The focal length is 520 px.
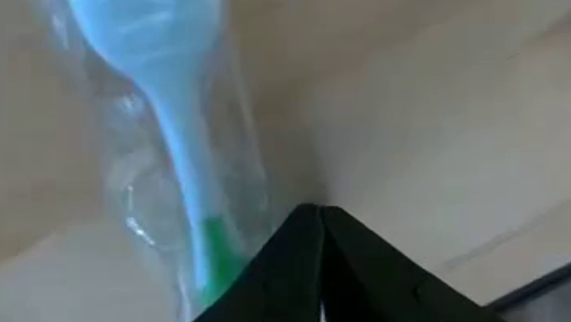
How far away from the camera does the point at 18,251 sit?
0.280 feet

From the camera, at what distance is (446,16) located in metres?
0.081

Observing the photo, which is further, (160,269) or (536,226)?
(536,226)

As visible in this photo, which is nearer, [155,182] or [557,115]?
[155,182]

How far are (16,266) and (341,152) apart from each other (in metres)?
0.060

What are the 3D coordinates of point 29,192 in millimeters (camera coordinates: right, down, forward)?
(-39, 5, 78)

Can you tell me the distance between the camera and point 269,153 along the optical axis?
0.091m

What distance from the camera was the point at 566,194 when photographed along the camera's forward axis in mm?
144

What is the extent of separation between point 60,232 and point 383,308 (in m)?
0.054

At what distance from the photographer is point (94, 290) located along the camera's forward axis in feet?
0.332

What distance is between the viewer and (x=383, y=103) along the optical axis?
0.296ft

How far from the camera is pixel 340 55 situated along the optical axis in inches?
3.10

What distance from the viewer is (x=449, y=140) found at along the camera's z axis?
0.105 metres

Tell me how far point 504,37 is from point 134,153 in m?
0.065

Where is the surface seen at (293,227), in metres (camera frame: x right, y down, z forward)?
(0.001, 0.011, 0.090)

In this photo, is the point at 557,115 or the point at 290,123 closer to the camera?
the point at 290,123

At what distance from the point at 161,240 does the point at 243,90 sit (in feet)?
0.120
